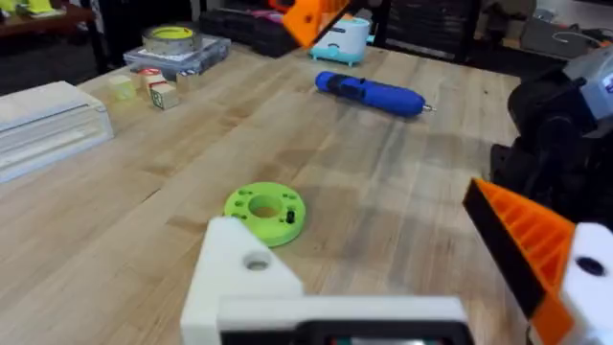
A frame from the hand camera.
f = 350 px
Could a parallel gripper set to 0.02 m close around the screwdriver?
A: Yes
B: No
B
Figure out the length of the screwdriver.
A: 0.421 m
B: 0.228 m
B
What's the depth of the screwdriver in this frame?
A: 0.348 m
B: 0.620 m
B
